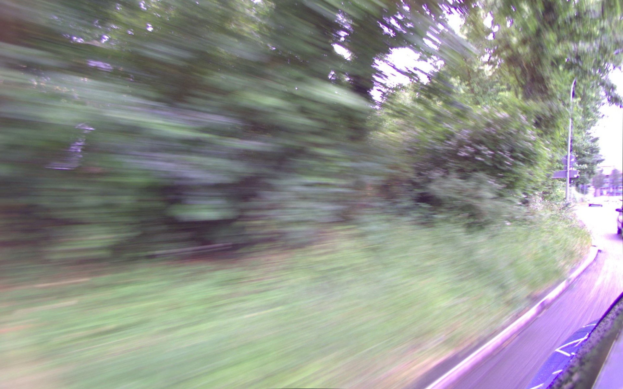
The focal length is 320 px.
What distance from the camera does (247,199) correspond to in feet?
15.5

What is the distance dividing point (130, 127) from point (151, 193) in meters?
1.02

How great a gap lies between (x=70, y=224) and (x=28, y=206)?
85 centimetres

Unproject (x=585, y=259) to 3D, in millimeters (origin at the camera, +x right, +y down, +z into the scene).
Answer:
(6014, 1435, 6952)

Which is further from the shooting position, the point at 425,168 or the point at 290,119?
the point at 425,168

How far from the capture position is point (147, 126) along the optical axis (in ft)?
10.4

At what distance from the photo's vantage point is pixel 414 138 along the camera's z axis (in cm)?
969

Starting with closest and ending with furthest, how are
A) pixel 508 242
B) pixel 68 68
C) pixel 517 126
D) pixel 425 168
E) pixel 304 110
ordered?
pixel 68 68, pixel 304 110, pixel 508 242, pixel 517 126, pixel 425 168

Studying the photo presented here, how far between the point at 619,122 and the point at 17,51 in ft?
92.7

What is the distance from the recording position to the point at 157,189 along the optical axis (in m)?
4.38

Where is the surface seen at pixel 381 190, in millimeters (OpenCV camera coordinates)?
(1925, -9, 8362)

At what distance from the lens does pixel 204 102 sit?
3953 millimetres

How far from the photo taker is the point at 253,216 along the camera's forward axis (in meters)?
4.25

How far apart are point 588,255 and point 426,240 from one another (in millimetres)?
4590

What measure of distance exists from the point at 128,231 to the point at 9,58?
1971 mm

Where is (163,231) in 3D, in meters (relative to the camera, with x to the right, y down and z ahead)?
(-1.84, 0.51, 4.12)

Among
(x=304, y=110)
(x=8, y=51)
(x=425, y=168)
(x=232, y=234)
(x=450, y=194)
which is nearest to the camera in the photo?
(x=8, y=51)

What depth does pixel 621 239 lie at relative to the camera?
11140mm

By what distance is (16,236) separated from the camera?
323 cm

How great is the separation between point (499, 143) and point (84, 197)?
28.1 feet

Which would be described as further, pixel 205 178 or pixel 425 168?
pixel 425 168

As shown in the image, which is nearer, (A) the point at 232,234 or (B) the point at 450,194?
(A) the point at 232,234

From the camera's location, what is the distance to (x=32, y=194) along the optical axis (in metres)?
3.21
